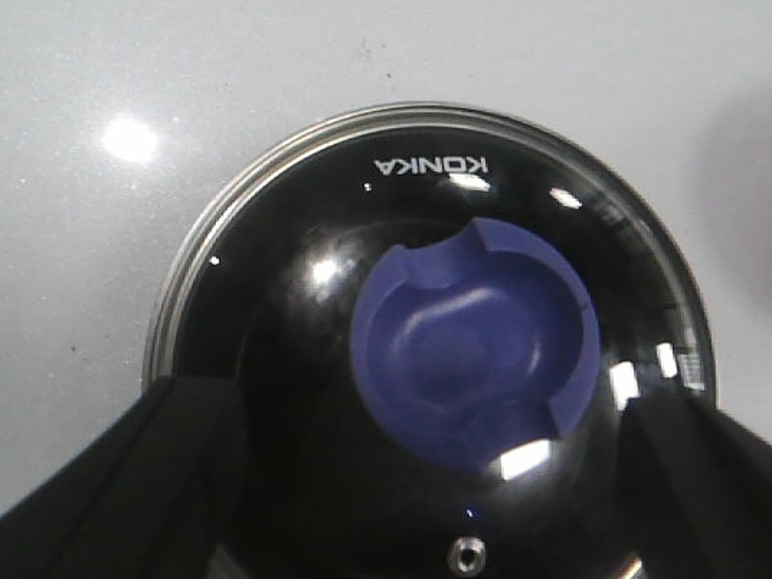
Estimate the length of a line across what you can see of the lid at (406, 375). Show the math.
Physical span ≈ 16.9 cm
Opposite edges: (147, 375), (713, 375)
Span in the image = 713 - 147 = 566 px
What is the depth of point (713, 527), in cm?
8.1
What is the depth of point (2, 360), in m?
0.280
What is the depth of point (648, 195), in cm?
33.2
